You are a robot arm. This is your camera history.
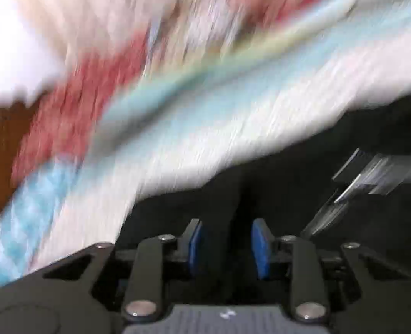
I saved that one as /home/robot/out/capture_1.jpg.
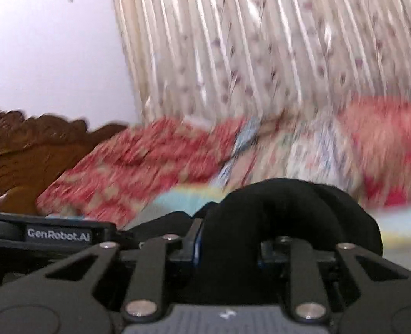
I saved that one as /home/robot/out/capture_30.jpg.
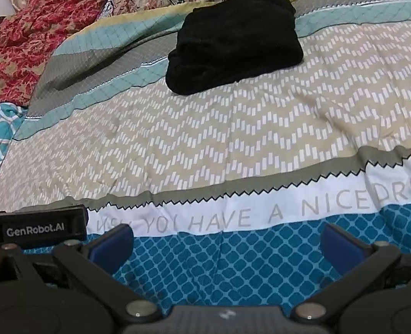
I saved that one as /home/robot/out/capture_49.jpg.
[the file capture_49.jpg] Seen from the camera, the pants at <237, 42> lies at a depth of 37.9 centimetres.
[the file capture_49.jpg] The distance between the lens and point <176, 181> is 32.9 centimetres.
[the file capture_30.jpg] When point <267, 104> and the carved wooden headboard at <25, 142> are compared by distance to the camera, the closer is the carved wooden headboard at <25, 142>.
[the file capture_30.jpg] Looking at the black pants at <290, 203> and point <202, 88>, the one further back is point <202, 88>.
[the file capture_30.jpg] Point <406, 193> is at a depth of 46.5 centimetres.
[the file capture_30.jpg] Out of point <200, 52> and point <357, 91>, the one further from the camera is point <200, 52>.
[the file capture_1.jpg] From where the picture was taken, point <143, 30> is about 103.4 centimetres away.
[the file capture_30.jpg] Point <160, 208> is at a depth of 85.6 centimetres.
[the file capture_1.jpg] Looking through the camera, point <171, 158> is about 46.2 centimetres away.
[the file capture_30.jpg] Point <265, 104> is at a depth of 125.4 centimetres.
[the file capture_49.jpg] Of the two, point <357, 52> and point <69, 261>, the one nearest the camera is point <69, 261>.
